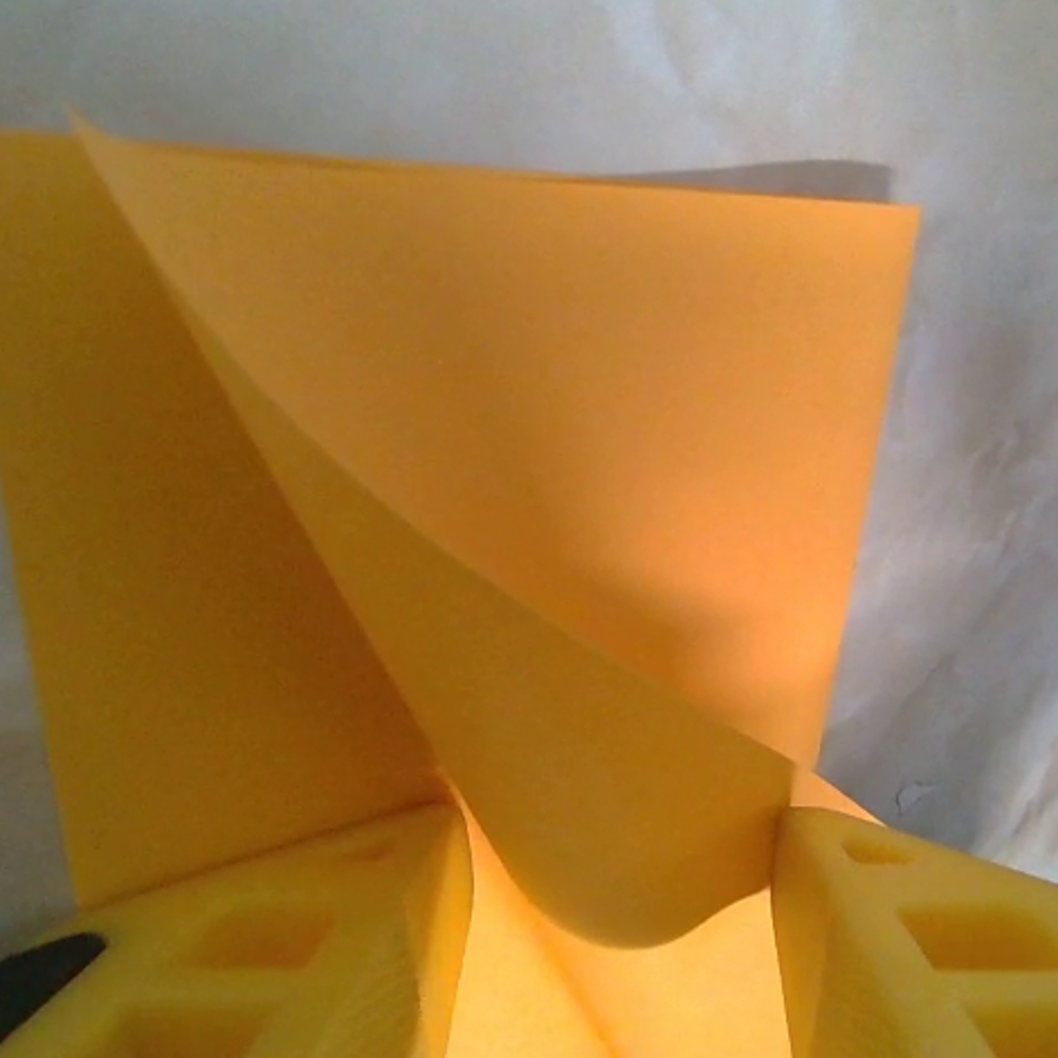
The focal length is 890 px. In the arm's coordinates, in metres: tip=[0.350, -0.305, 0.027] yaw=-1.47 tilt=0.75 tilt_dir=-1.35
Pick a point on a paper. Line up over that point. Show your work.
Paper: pixel (531, 434)
Spot straight below the gripper: (617, 848)
Gap right in the picture ~ -0.004 m
Gap up in the picture ~ 0.044 m
Picture right, in the arm's axes = (cos(yaw), sin(yaw)) = (cos(-1.47), sin(-1.47)) = (0.101, -0.995)
Picture up, in the arm's axes = (-sin(yaw), cos(yaw)) = (0.995, 0.101)
Move = gap right * picture right + gap up * picture up = -0.004 * (0.101, -0.995) + 0.044 * (0.995, 0.101) = (0.043, 0.008) m
New position = tip + move = (0.350, -0.305) + (0.043, 0.008) = (0.393, -0.297) m
Distance to move = sqrt(0.043**2 + 0.008**2) = 0.044 m
Lined up to begin with (within 0.02 m)? 0.044 >= 0.02, so no
